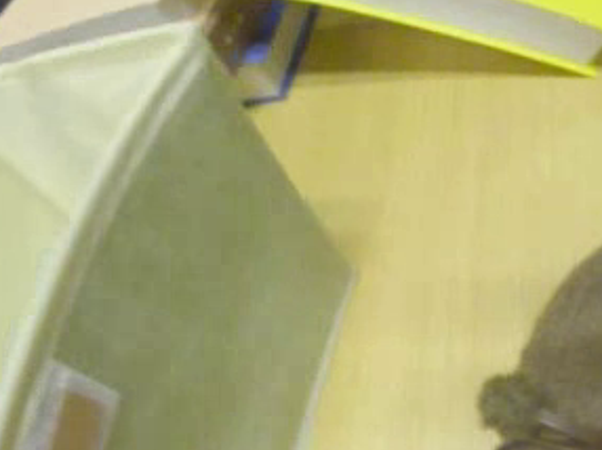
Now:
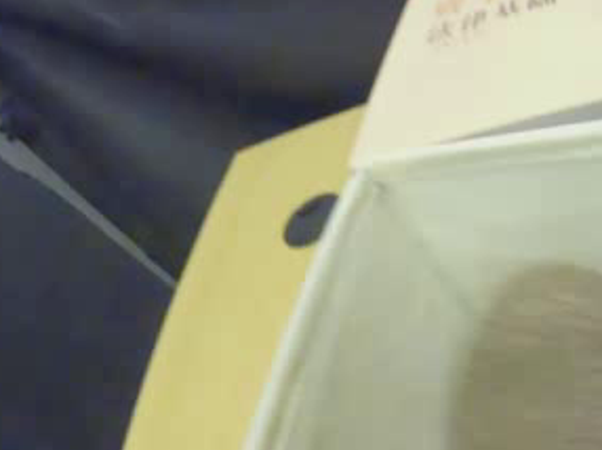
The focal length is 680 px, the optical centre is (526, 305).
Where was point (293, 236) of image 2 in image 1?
out of view
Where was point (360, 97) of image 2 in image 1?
out of view
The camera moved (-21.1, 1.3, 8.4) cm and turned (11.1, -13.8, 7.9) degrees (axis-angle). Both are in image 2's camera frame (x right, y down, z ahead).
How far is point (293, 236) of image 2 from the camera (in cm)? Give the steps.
Same point in image 1: out of view, so can't triangulate
Depth by eye ≈ 50.0 cm
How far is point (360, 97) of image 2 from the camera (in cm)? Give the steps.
Same point in image 1: out of view, so can't triangulate
Depth by eye ≈ 62.7 cm
